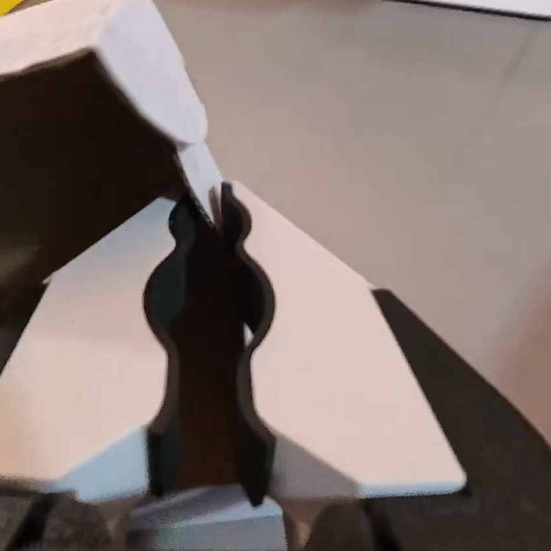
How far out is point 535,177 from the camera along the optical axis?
25.1 cm

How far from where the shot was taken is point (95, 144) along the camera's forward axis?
5.80 inches

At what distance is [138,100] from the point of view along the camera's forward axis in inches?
3.73

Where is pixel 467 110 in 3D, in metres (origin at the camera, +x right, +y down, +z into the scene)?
(0.097, -0.086, 0.282)

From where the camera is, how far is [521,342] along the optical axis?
212mm

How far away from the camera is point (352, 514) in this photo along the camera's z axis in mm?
64

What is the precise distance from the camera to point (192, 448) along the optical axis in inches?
7.70

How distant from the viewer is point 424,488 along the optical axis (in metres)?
0.068

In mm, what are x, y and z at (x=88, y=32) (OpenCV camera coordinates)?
(-33, -42, 85)

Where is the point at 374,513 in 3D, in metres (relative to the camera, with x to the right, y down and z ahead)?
(0.011, 0.027, 0.066)

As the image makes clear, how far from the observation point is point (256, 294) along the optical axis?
10.0 cm

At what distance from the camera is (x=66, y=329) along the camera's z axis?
3.25 inches
